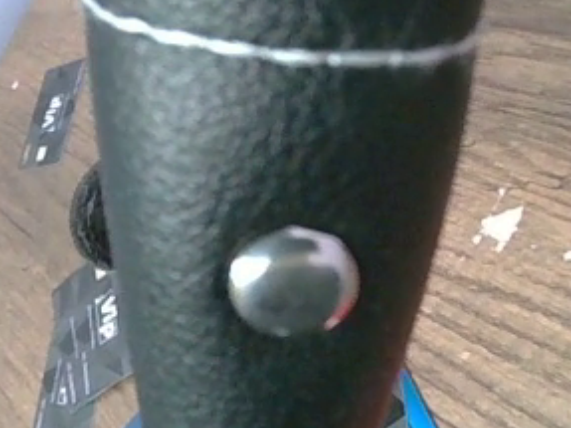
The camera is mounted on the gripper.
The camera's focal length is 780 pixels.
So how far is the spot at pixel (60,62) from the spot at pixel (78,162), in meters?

0.108 m

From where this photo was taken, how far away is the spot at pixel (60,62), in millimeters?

588 mm

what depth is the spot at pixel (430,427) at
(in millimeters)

305 mm

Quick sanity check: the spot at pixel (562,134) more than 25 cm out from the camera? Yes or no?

yes

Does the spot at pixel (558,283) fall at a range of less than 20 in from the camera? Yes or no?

yes

